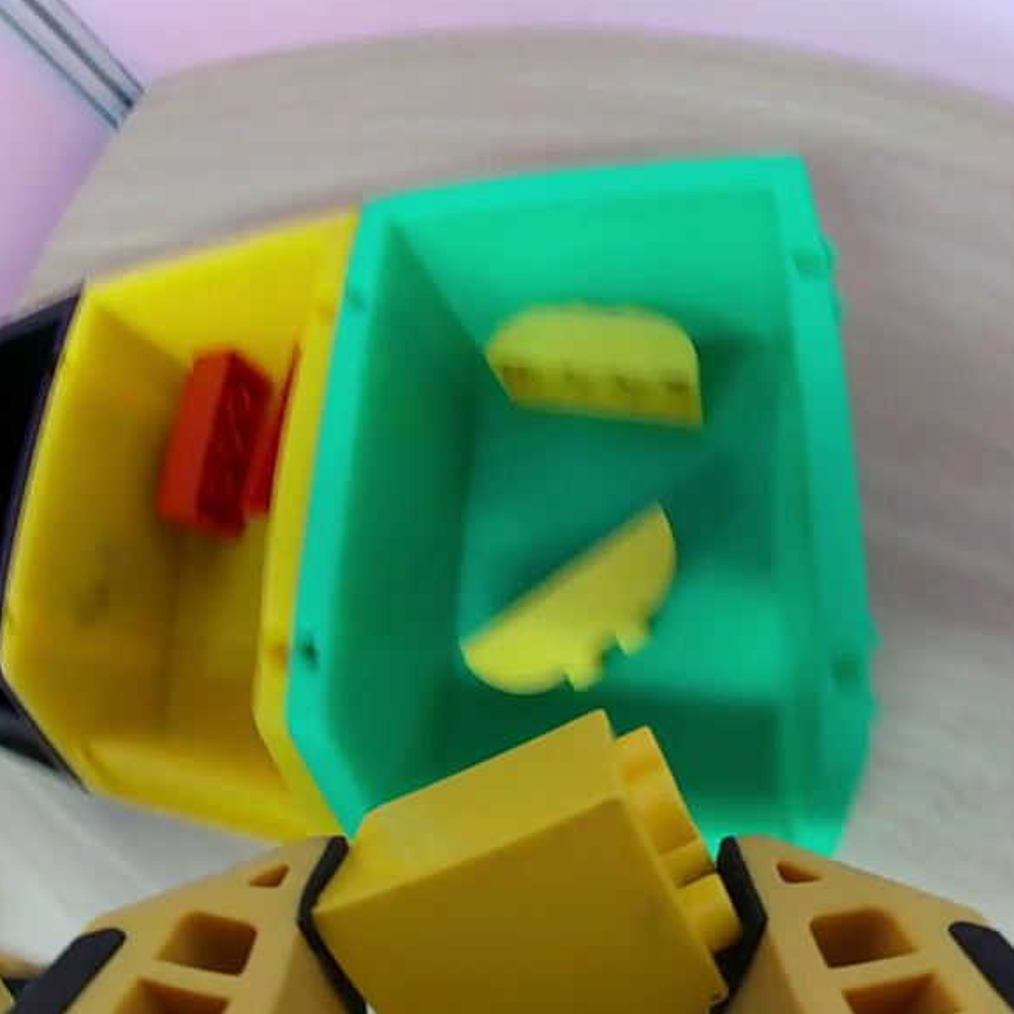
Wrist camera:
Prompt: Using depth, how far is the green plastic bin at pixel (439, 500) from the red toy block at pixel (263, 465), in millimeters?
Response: Straight line: 71 millimetres.

